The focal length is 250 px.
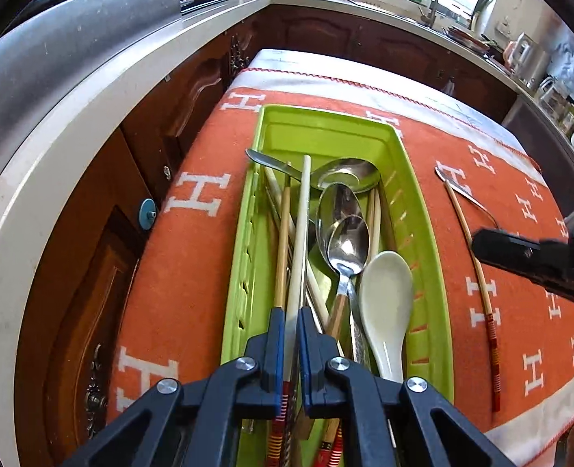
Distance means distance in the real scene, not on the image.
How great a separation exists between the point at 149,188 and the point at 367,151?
23.8 centimetres

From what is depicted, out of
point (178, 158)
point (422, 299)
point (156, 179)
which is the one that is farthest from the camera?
point (178, 158)

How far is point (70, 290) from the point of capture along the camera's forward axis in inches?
5.43

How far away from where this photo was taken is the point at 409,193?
165 millimetres

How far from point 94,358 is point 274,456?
0.19 metres

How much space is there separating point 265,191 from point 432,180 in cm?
18.2

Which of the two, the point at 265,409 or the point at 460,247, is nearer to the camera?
the point at 265,409

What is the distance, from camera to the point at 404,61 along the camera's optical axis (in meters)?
0.71

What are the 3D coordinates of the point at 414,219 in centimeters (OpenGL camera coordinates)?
(8.7, 1.1, -15.5)

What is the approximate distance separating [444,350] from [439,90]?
109.4cm

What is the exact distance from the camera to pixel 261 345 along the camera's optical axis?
9.2 centimetres

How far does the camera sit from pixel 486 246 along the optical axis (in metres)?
0.11

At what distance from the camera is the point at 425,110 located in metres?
0.33

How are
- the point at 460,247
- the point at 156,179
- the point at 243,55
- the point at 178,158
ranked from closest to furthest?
the point at 460,247
the point at 156,179
the point at 178,158
the point at 243,55

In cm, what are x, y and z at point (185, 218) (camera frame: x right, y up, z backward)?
(-7.7, 1.2, -17.9)

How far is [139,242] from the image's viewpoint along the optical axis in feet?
0.82

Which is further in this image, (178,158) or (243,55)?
(243,55)

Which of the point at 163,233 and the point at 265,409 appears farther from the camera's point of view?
the point at 163,233

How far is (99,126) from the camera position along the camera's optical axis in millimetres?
128

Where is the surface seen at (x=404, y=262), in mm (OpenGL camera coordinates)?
(75, -17, -145)

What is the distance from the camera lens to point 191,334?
0.450 feet

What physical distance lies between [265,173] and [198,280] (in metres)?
0.09

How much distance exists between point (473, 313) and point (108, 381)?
346mm
